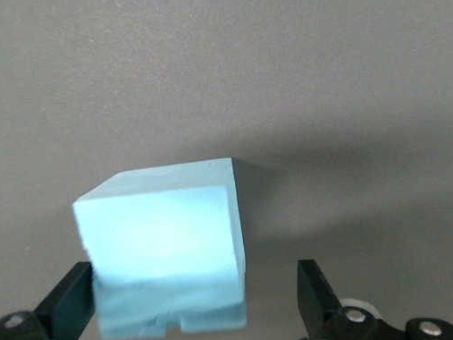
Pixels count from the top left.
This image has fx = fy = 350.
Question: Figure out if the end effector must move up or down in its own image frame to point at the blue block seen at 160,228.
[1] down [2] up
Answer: [2]

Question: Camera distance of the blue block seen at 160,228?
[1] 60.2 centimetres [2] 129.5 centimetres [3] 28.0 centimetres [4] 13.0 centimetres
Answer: [4]

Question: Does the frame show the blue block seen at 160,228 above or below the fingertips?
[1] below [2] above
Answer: [2]

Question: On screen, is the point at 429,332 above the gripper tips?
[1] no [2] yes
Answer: [1]

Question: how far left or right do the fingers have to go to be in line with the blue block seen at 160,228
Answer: 1.2 centimetres left

